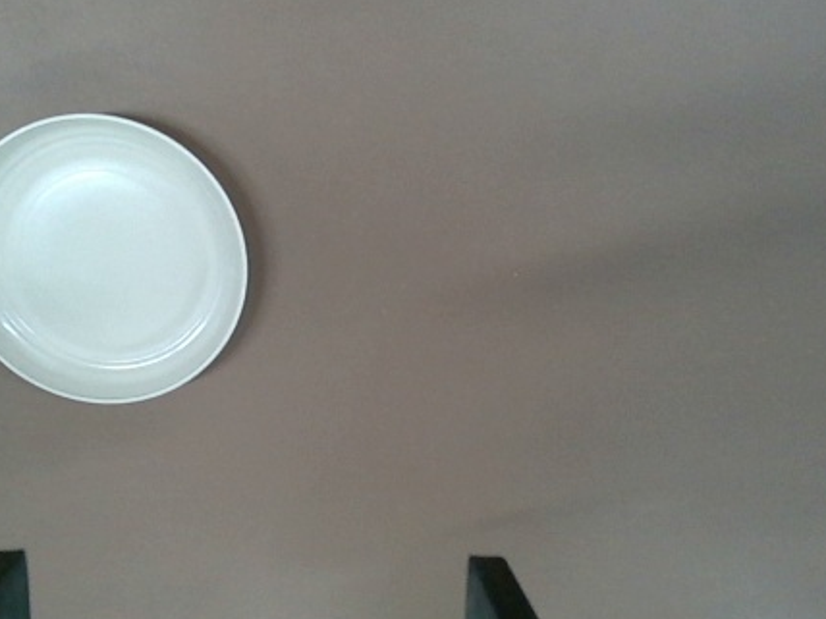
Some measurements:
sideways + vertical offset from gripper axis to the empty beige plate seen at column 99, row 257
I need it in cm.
In the tool frame, pointing the fingers straight at the empty beige plate seen at column 99, row 257 calls for a shift of 12.5 cm left and 4.8 cm up.

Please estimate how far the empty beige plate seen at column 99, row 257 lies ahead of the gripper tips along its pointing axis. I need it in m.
For the fingertips to be even with the empty beige plate seen at column 99, row 257, the arm must advance 0.355 m.

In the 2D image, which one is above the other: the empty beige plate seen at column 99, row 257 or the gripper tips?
In the 2D image, the empty beige plate seen at column 99, row 257 is above the gripper tips.

